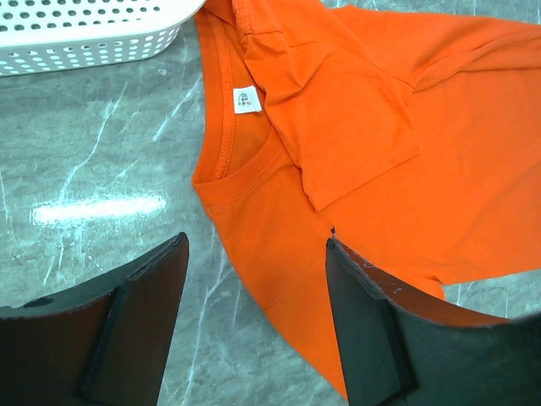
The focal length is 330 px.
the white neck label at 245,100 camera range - 322mm
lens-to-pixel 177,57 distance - 314mm
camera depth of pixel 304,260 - 326mm
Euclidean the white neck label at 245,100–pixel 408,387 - 296mm
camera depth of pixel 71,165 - 279mm
